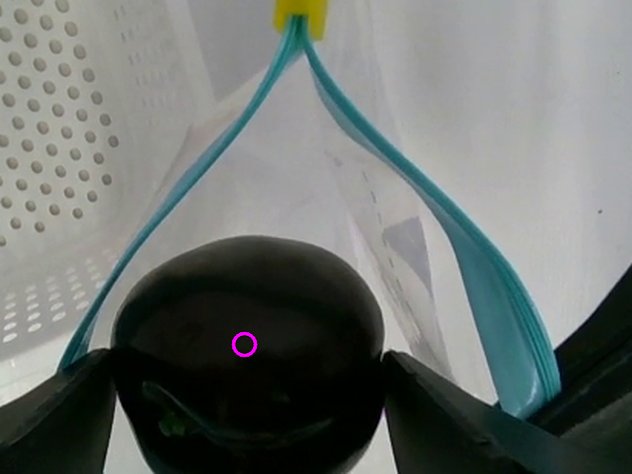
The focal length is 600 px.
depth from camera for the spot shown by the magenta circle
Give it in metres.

approximately 0.124 m

